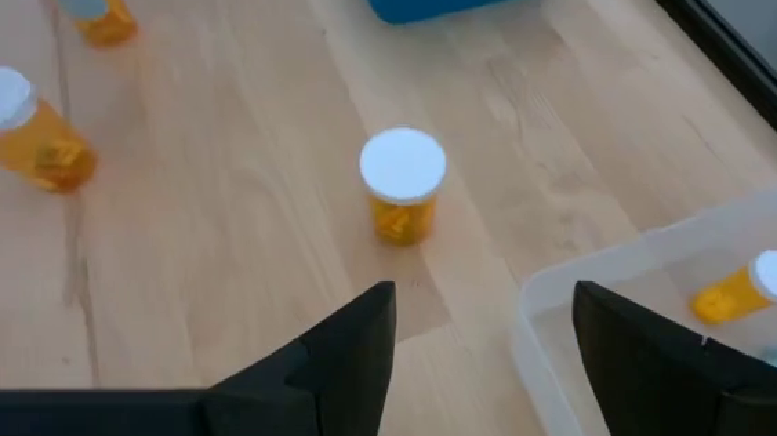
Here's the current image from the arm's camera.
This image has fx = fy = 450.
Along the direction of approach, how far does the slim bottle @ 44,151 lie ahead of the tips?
6.2 inches
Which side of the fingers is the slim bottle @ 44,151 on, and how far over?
9.5 inches to the left
